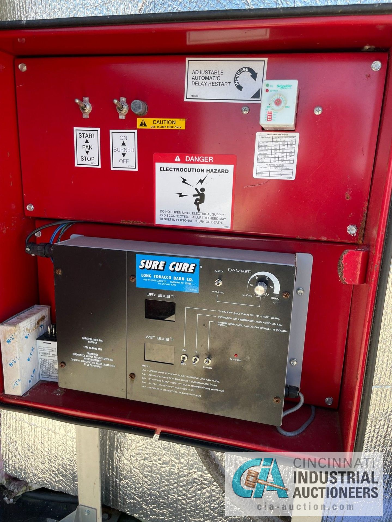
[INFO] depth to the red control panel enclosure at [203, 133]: 21 in
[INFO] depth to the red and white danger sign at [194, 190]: 22 in
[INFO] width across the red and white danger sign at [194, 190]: 4 in
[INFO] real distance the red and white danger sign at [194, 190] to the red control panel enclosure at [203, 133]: 3 in
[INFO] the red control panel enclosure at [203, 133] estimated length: 17 in
